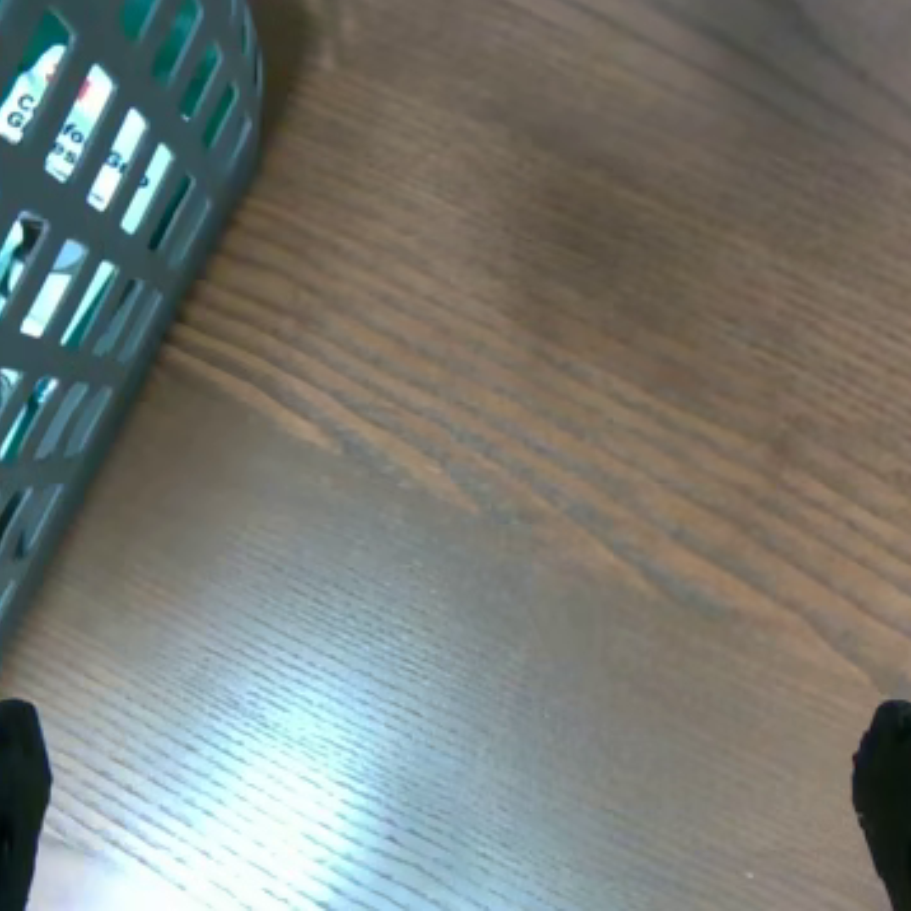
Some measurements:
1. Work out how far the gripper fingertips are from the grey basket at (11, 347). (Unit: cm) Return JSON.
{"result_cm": 17.7}
